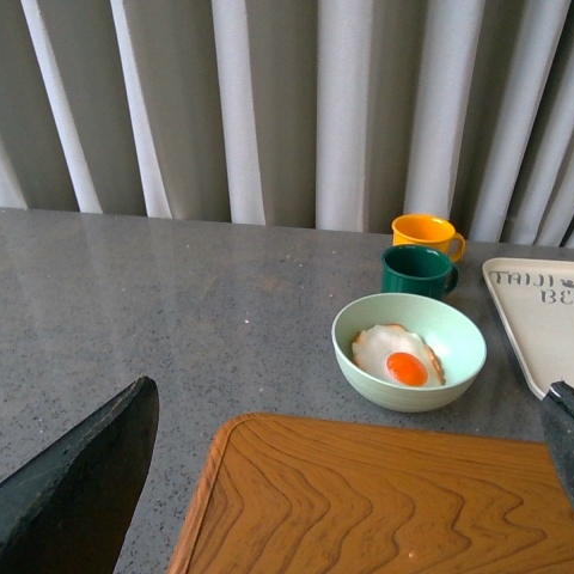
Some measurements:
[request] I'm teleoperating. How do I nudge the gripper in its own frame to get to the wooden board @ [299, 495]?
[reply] Left 1.1 cm, down 20.8 cm and forward 13.2 cm
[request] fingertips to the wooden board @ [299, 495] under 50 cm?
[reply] Yes
